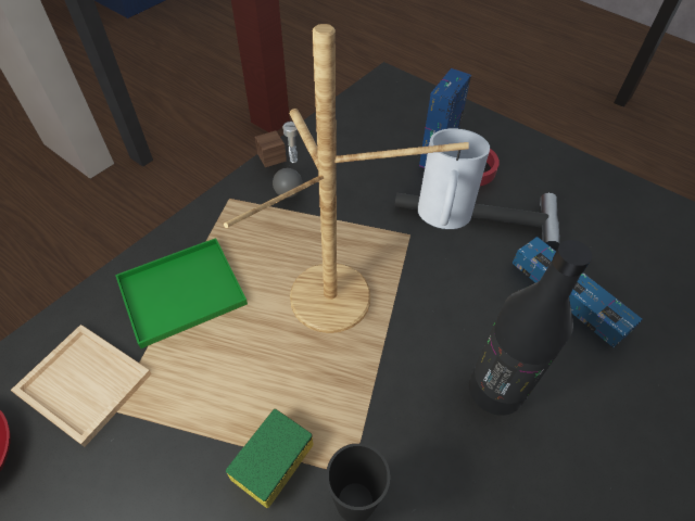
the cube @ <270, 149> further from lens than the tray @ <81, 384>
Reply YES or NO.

YES

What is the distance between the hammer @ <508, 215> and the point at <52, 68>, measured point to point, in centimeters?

160.8

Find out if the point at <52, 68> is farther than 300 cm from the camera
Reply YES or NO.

NO

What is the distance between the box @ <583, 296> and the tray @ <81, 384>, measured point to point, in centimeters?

71.8

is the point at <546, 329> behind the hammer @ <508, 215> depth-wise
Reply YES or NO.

NO

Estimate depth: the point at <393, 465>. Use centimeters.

65.5

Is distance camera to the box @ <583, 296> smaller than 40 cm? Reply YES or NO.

NO

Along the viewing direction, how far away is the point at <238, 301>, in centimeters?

78.1

